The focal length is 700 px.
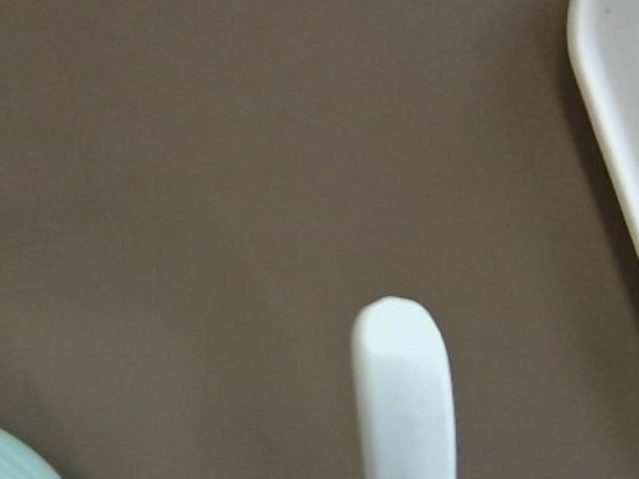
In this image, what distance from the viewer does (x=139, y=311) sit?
22.6 centimetres

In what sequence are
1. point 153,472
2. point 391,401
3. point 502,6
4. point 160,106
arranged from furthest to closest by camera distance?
point 153,472, point 160,106, point 502,6, point 391,401

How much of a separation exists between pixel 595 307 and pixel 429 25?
9.5 centimetres

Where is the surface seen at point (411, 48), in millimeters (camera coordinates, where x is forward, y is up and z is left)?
(193, 53, -26)

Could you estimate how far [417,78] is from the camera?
195mm

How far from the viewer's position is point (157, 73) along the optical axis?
0.20 meters

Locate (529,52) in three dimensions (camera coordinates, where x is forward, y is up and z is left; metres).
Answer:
(0.189, 0.051, -0.058)

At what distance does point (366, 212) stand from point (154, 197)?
0.211ft

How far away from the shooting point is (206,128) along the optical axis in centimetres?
20.7

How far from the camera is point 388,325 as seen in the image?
0.413 feet

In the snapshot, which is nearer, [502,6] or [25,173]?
[502,6]

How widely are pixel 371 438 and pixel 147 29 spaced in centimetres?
13.5

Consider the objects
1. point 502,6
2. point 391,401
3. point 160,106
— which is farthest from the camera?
point 160,106

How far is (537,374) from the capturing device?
213 millimetres

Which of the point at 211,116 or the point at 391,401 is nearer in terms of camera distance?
the point at 391,401

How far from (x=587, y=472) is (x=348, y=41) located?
150 mm

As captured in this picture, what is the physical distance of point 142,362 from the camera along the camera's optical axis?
0.23 metres

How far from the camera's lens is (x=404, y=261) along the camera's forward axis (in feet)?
0.69

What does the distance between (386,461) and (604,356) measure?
0.366ft

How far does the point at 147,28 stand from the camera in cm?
20.2

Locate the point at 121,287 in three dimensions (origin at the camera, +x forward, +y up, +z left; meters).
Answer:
(0.224, -0.015, 0.062)

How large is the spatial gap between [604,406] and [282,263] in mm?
107

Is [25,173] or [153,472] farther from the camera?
[153,472]
